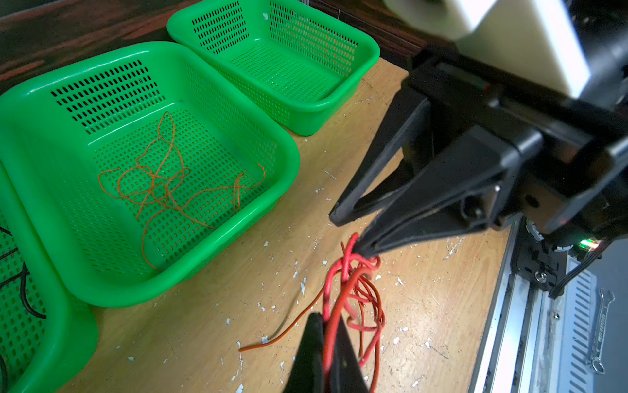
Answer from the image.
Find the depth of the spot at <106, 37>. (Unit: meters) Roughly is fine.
~0.38 meters

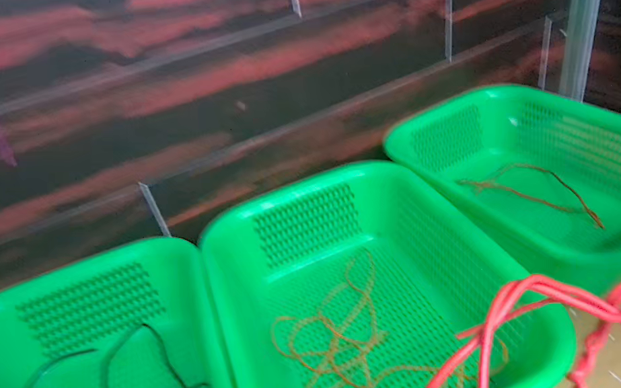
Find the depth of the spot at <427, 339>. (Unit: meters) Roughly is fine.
~0.46 meters

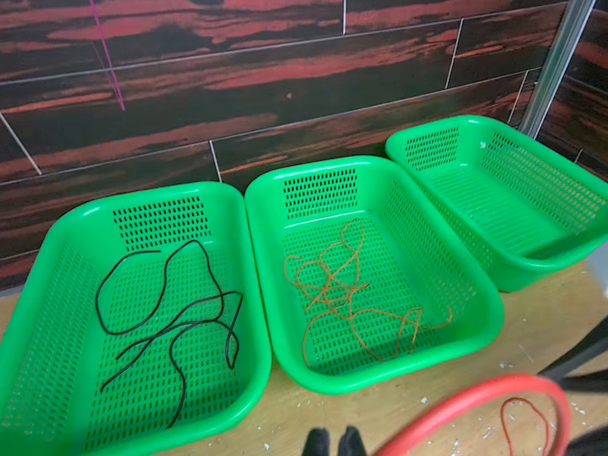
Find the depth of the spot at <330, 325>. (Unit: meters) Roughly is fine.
~0.46 meters

